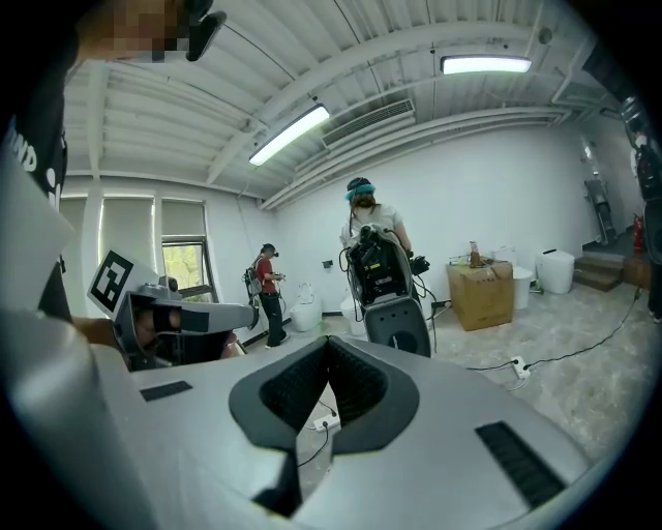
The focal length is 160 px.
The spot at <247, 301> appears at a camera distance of 2.5 m.
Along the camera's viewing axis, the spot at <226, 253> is 2.3 m out.
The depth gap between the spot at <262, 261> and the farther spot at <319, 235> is 0.7 m.
